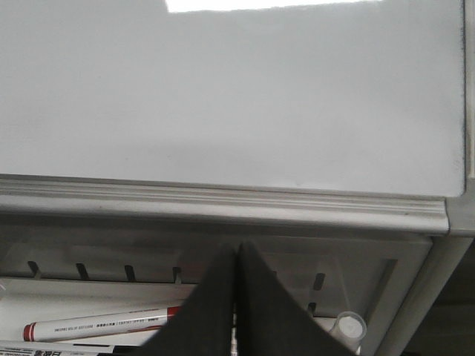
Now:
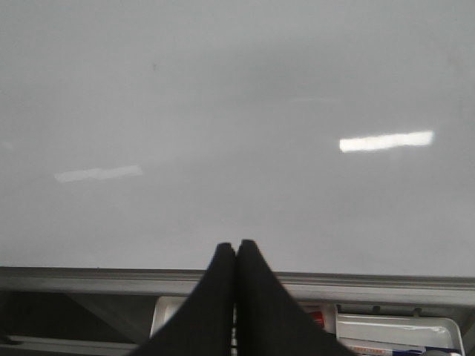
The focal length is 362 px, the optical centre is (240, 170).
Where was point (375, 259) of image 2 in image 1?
[268, 168]
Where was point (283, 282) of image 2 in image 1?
[154, 196]
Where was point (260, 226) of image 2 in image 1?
[134, 121]
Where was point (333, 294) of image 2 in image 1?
[214, 209]
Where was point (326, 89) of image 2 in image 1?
out of view
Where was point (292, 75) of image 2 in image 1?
out of view
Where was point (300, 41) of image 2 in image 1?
out of view
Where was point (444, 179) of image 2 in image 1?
[346, 80]
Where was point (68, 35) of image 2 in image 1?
out of view
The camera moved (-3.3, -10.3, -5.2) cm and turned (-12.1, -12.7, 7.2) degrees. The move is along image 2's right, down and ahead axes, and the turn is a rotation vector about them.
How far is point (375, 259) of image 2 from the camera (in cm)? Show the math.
Same point in image 1: (268, 168)
Lens distortion: small
With the camera's turn undone = (268, 168) rotated by (12.1, 12.7, -7.2) degrees = (348, 79)
Disparity in y = 79 − 259 = -180 px
Pixels from centre = 79 − 170 = -91 px
Depth = (focal length × move down − pixels from centre × move ahead) / disparity = (362 × (-10.3) − (-91) × (-5.2)) / (-180) = (-3728.6 − 473.2) / (-180) = -4201.8 / (-180) = 23.3 cm
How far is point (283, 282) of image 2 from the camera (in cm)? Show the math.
Same point in image 1: (154, 196)
Lens distortion: small
With the camera's turn undone = (154, 196) rotated by (12.1, 12.7, -7.2) degrees = (235, 125)
Disparity in y = 125 − 282 = -157 px
Pixels from centre = 125 − 170 = -45 px
Depth = (focal length × move down − pixels from centre × move ahead) / disparity = (362 × (-10.3) − (-45) × (-5.2)) / (-157) = (-3728.6 − 234) / (-157) = -3962.6 / (-157) = 25.2 cm
